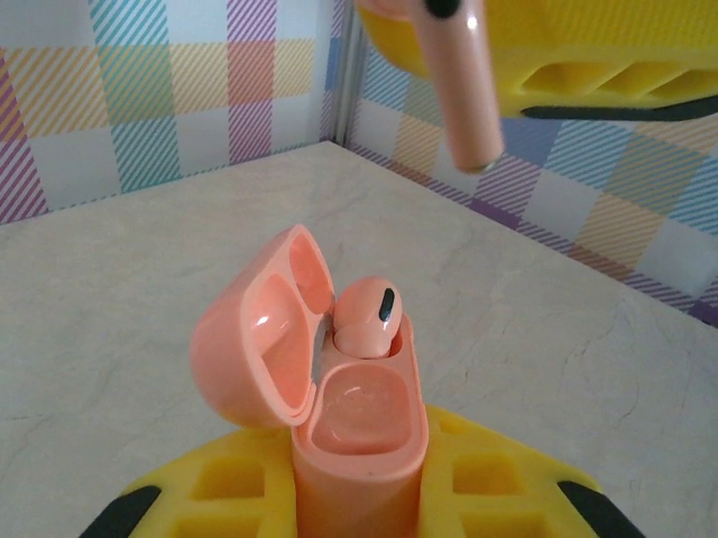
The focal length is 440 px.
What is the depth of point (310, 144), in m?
0.833
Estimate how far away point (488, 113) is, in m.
0.045
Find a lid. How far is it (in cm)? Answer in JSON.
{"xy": [240, 370], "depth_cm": 5.6}
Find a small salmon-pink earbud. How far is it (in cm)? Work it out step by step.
Location: (367, 311)
Endpoints: (333, 317), (401, 317)
Size in the image = 401 - 333 = 68 px
Real size ≈ 1.5 cm
Depth = focal length · real size / size in the image = 440 · 1.5 / 68 = 9.7 cm
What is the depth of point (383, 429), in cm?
6.9
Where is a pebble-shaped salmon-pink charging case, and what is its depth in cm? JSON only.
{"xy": [360, 428], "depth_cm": 6.9}
